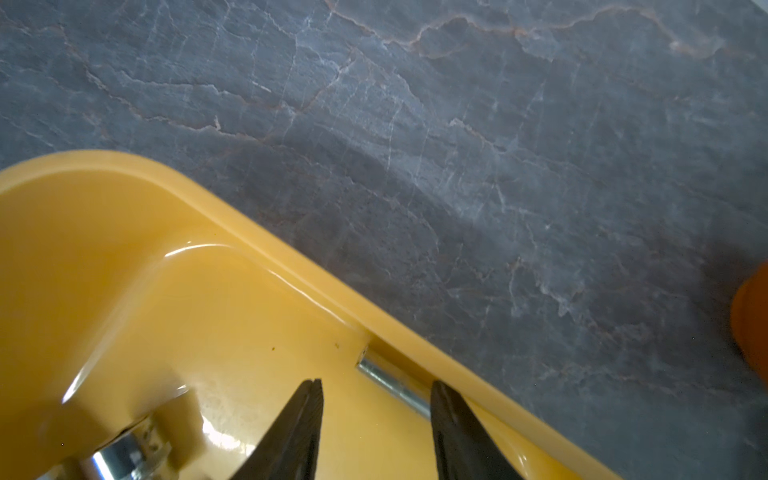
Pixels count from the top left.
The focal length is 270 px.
[request] Estimate the straight-line distance from the gripper tips to the thin socket at (390,384). (Unit: centimeters) Leave out the unit.
[reply] 3.4
[request] In gripper-forward terms, how far away is the storage box at (124,291) from the tips (centimeters)? Leave out the unit.
[reply] 3.9
[request] Which way is the storage box at (124,291), left or right of the gripper jaws?
[reply] left
[request] How far vertically does the storage box at (124,291) sit from the gripper's forward line, in the gripper's own frame (centimeters)? Leave out the unit. Count up as positive.
[reply] 1.1
